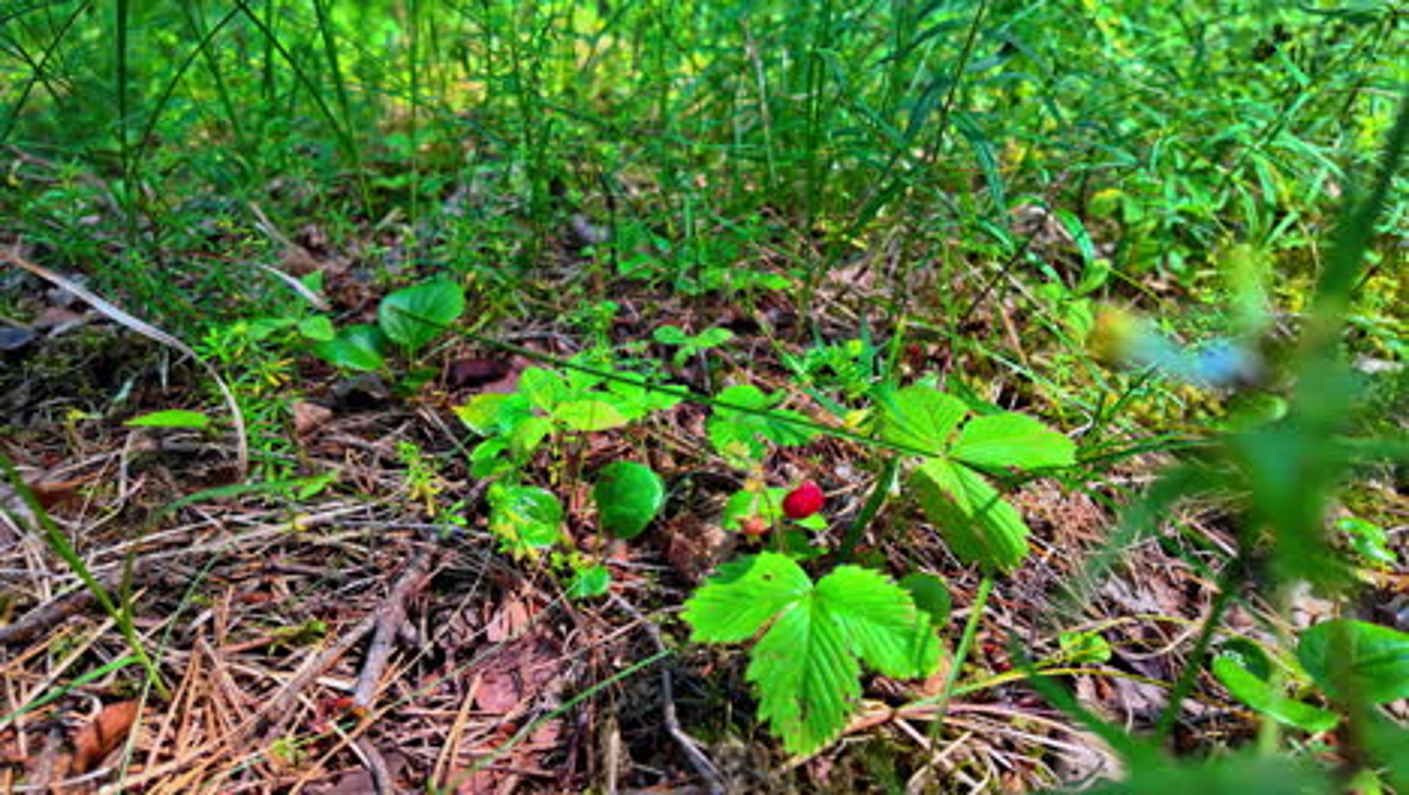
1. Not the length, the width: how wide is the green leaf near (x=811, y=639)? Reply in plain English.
To fit around the green leaf near (x=811, y=639), the fingers should spread 5.8 centimetres.
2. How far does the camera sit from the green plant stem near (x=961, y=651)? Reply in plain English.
As far as I can tell, the green plant stem near (x=961, y=651) is 22.9 centimetres from the camera.
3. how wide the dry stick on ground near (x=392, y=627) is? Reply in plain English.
A gripper closing on the dry stick on ground near (x=392, y=627) needs an opening of about 0.6 centimetres.
